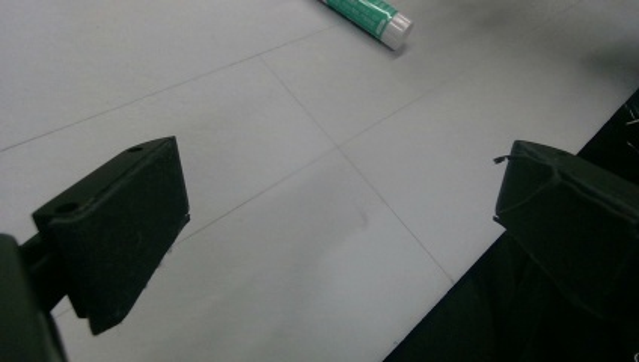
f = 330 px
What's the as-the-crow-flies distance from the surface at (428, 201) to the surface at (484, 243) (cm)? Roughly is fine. About 4 cm
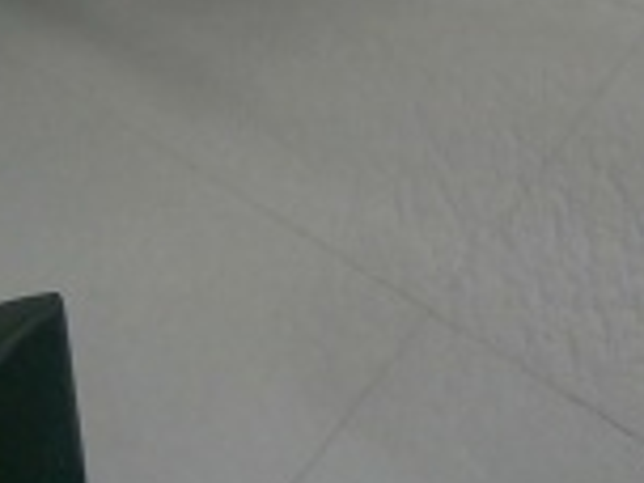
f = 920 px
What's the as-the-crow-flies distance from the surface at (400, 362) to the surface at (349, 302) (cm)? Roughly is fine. About 2 cm
